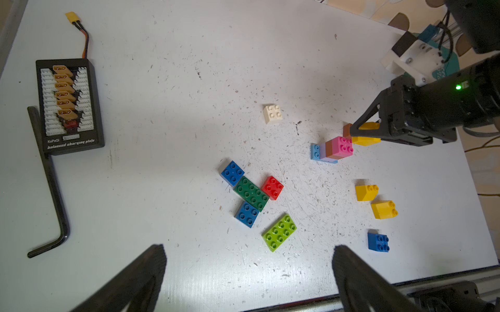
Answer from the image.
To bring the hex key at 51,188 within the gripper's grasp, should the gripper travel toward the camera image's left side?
yes

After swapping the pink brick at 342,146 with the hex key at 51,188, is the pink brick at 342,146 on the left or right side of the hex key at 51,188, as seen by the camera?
left

